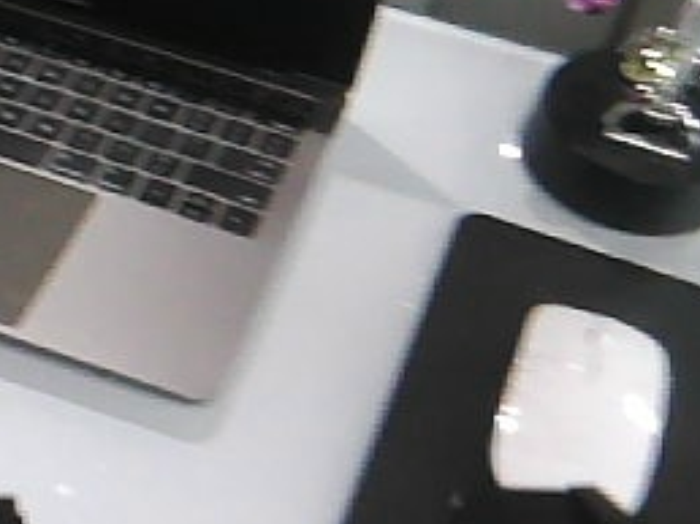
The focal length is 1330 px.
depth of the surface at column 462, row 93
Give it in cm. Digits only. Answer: 69.2
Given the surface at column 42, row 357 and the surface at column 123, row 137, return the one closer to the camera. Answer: surface at column 42, row 357
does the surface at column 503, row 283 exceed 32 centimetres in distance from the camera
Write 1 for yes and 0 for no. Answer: 1
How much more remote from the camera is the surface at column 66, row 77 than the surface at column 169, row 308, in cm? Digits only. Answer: 8.7
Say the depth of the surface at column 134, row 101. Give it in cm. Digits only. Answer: 62.5
